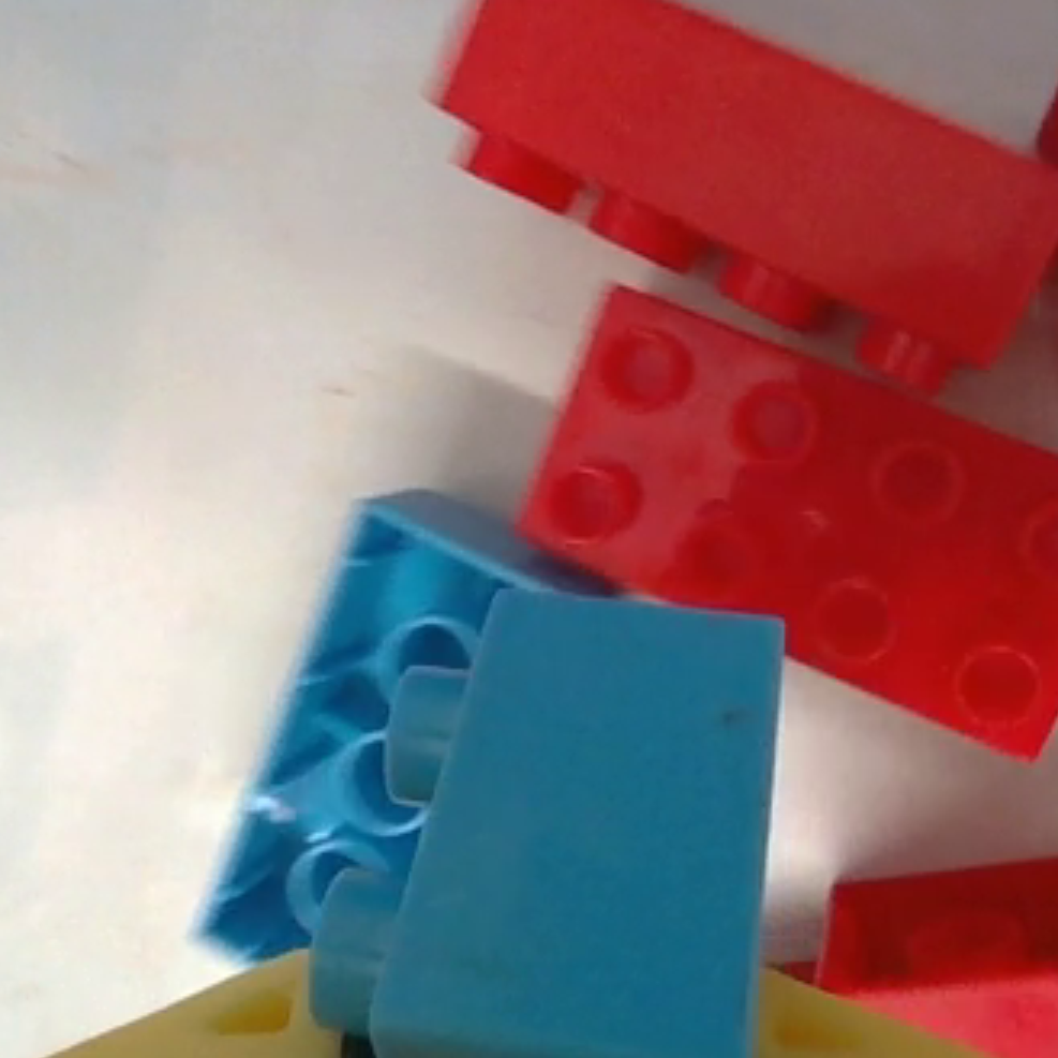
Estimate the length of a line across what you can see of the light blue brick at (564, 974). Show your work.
Actual span ≈ 2.4 cm
Endpoints: (317, 957), (753, 988)
Span in pixels = √((753 − 317)² + (988 − 957)²) = 437 px
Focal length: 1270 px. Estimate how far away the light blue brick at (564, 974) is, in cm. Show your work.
Distance from the camera = focal length × actual span ÷ span in pixels = 1270 × 2.4 ÷ 437 = 7.0 cm
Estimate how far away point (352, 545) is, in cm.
15.0
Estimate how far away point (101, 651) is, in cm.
19.0
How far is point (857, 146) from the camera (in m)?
0.121
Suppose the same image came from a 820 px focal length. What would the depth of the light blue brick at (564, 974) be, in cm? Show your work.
Distance from the camera = focal length × actual span ÷ span in pixels = 820 × 2.4 ÷ 437 = 4.5 cm
